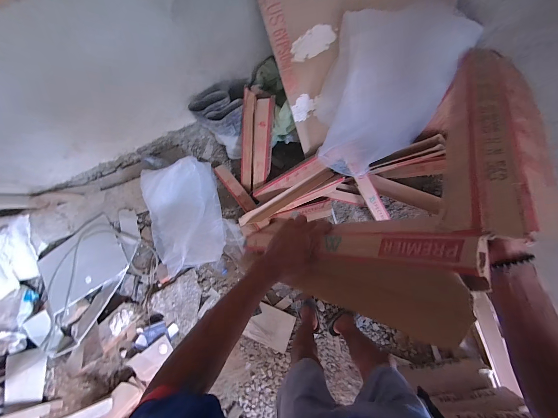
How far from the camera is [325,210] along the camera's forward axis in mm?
1271

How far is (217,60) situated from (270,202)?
2.066 feet

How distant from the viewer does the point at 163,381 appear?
0.323 m

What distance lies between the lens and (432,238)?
287 mm

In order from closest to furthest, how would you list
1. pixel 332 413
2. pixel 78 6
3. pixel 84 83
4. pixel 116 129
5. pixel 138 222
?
pixel 332 413
pixel 78 6
pixel 84 83
pixel 116 129
pixel 138 222

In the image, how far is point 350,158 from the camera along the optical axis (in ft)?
3.495

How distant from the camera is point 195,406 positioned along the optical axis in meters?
0.298

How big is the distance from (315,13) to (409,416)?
110.5 cm

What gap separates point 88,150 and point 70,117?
228mm

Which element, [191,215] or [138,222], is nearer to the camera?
[191,215]

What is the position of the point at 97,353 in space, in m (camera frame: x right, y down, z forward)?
(-0.929, 0.740, 1.278)

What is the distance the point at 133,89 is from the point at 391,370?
53.53 inches

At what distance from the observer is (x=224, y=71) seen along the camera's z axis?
1030 mm

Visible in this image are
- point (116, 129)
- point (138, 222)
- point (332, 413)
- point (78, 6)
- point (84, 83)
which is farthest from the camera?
point (138, 222)

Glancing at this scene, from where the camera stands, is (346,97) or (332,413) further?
(346,97)

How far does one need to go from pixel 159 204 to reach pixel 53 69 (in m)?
0.648

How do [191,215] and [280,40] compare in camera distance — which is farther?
[191,215]

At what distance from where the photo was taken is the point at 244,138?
115.0 centimetres

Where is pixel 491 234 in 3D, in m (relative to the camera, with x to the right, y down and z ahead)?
(0.213, 0.025, 0.251)

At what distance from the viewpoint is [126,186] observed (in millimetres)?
1418

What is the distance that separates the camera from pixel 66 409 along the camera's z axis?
1398 millimetres

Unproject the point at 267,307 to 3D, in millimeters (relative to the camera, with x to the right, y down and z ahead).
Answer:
(-59, 493, 1252)

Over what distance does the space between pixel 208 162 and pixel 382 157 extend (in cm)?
88.0
